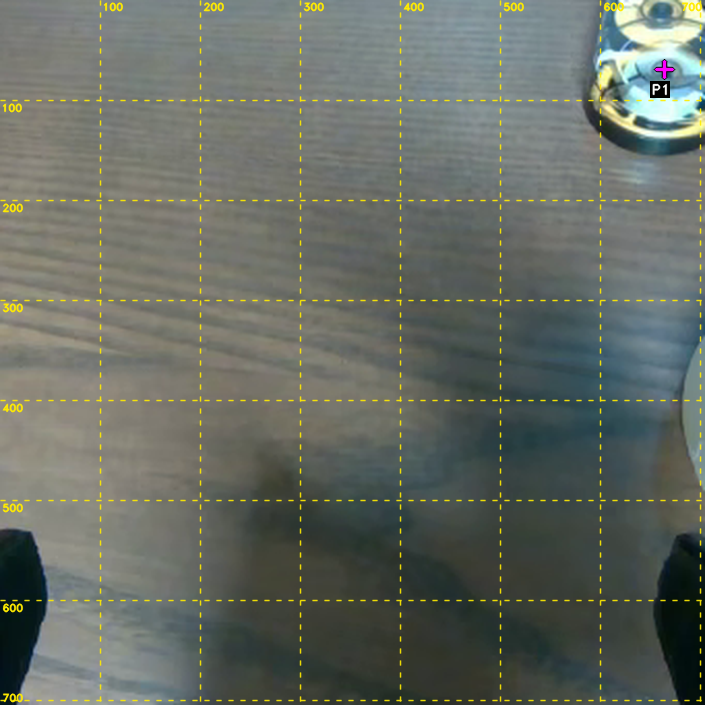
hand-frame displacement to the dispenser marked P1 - 10.2 cm to the right; 5.4 cm up; 15.8 cm forward
